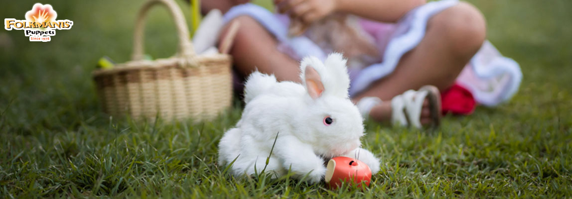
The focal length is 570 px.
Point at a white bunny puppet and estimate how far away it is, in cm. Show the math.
Pixel: (297, 123)
Opposite edges: (218, 152), (352, 103)
Span in the image = sqrt((352 - 218)^2 + (152 - 103)^2) = 143 px
Physical span ≈ 20.6 cm
Distance = focal length * physical span / span in the image = 570 * 20.6 / 143 = 82.1 cm
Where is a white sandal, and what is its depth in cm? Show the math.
Pixel: (408, 106)
Opposite edges: (358, 108), (440, 105)
Span in the image = sqrt((440 - 358)^2 + (108 - 105)^2) = 82 px
Physical span ≈ 17.3 cm
Distance = focal length * physical span / span in the image = 570 * 17.3 / 82 = 120.3 cm
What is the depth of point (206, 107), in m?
1.308
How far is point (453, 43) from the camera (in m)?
1.260
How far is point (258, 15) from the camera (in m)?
1.438
